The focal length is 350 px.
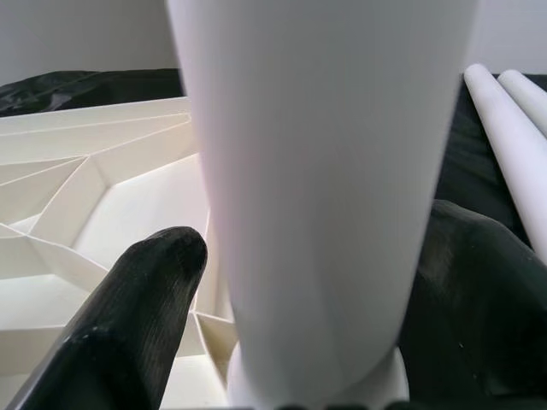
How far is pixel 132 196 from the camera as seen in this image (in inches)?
12.07

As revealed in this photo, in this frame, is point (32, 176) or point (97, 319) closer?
point (97, 319)

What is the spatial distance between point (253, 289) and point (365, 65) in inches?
1.80

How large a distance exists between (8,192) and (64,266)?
0.410ft

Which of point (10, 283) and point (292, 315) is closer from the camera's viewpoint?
point (292, 315)

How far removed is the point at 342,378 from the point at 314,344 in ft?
0.045

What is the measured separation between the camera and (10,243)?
243mm

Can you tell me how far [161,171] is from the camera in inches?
13.20

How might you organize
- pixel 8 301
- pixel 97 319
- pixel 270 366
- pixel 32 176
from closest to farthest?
pixel 97 319, pixel 270 366, pixel 8 301, pixel 32 176

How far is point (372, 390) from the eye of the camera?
0.263 feet

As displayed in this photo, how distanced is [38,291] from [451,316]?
247mm

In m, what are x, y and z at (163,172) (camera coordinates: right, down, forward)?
(-0.107, -0.028, 0.334)

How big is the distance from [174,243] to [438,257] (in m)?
0.062

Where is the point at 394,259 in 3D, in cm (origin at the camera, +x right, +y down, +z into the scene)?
(2.2, 1.1, 6.3)

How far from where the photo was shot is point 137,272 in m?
0.069

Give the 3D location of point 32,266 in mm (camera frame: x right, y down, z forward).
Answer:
(-167, 46, 238)

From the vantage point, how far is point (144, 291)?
0.217ft

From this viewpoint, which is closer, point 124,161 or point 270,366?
point 270,366

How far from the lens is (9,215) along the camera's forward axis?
0.294 metres

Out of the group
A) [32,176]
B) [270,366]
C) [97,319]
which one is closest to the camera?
[97,319]

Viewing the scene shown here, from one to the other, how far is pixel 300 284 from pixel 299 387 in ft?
0.104

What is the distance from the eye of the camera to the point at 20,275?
0.237 metres

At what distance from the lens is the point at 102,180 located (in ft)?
1.039
